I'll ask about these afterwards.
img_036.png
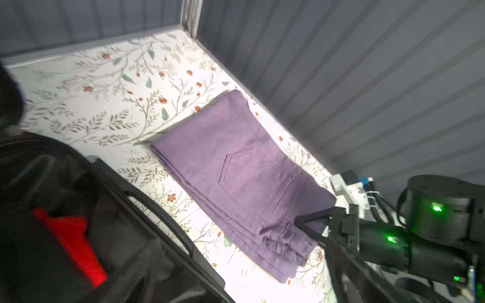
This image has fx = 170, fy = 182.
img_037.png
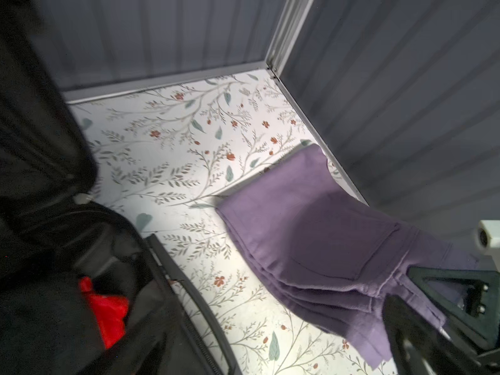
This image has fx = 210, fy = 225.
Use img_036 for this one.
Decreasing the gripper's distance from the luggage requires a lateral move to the left.
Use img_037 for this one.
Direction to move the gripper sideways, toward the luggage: left.
